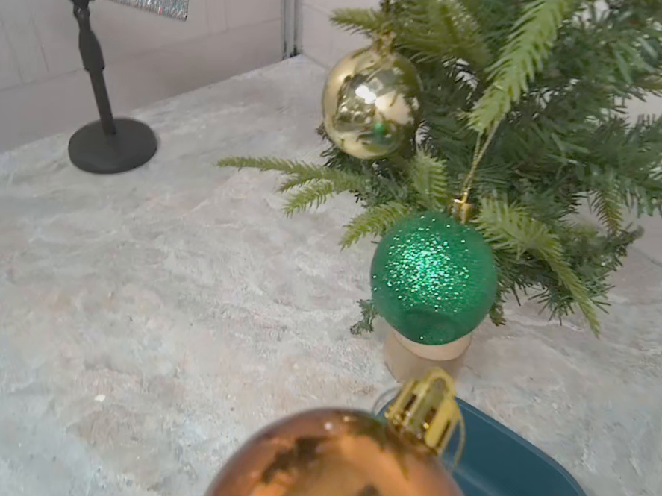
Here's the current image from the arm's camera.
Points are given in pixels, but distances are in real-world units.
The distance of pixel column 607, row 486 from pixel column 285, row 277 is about 346 millimeters.
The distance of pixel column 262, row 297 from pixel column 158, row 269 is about 120 millimeters.
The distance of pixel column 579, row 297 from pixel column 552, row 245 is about 41 millimeters.
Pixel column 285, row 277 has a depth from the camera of 553 millimeters.
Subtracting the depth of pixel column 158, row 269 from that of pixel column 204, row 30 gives 307 millimeters.
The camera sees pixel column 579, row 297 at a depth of 277 millimeters.
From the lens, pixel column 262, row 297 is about 532 millimeters away.
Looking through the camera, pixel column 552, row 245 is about 257 millimeters away.
